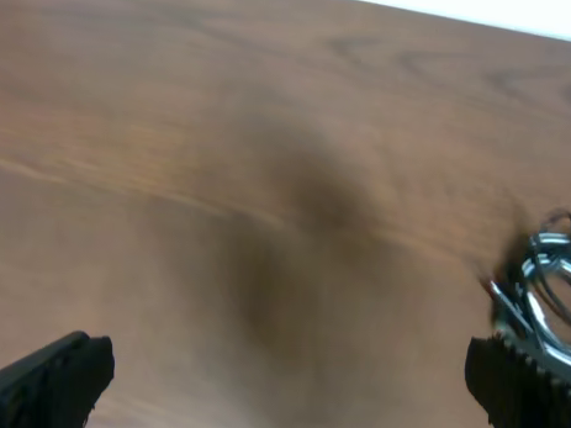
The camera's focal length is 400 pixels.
The spot at (371, 69) or the spot at (488, 232): which one is farther away from the camera? Reply in plain English.
Answer:
The spot at (371, 69), it's more distant.
What depth would a depth sensor at the camera report for the spot at (310, 345)? Reply in plain English.
Answer:
Roughly 0.329 m.
What distance is the spot at (14, 24) from the camera at? Reply in plain English.
Answer:
The depth is 0.473 m.
Is the spot at (96, 195) nearer than 0.3 m to the camera or not? Write 1 for yes and 0 for no.
Answer:
0
Estimate the distance from the camera to the spot at (511, 127). Reply in plain English.
Answer:
Looks like 0.445 m.
What's the camera depth reading for the spot at (475, 217)? Reply in plain English.
Answer:
Roughly 0.390 m.
What's the length of the vector from the spot at (14, 24) to the spot at (96, 195)? Reply in plain English.
Answer:
That's roughly 0.268 m.
